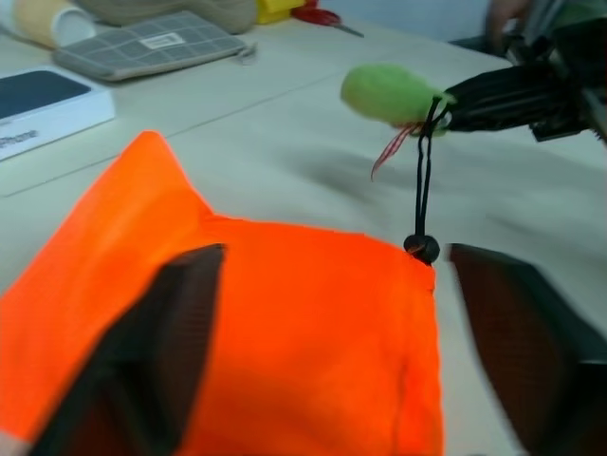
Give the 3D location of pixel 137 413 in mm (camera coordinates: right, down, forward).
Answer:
(-28, 31, 61)

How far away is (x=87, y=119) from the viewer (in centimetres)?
32.3

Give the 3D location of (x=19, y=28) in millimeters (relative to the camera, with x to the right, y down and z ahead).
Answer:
(-343, -242, 446)

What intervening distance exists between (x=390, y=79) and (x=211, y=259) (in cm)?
16.4

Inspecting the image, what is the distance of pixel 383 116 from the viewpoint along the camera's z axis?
0.217m

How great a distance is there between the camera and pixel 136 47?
434 mm

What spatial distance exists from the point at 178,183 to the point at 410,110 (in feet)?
0.441

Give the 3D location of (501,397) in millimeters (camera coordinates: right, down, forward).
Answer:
(41, 35, 77)

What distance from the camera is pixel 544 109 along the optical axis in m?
0.217

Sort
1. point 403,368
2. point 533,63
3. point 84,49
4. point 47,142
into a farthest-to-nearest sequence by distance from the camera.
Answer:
1. point 84,49
2. point 47,142
3. point 533,63
4. point 403,368

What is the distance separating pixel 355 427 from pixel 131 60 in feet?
1.440

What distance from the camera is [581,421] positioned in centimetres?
6.1

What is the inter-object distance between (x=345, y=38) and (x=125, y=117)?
431mm

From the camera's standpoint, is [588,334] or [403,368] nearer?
[588,334]

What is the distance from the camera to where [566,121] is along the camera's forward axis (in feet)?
0.732

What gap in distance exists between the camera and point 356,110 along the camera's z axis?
0.729 feet

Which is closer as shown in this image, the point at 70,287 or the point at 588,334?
the point at 588,334

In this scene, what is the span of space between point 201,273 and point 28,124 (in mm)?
291

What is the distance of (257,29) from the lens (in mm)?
621

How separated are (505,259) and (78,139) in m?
0.338

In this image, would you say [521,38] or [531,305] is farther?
[521,38]

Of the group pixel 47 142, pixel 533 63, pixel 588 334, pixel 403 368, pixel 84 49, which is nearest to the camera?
pixel 588 334

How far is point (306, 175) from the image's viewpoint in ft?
0.965
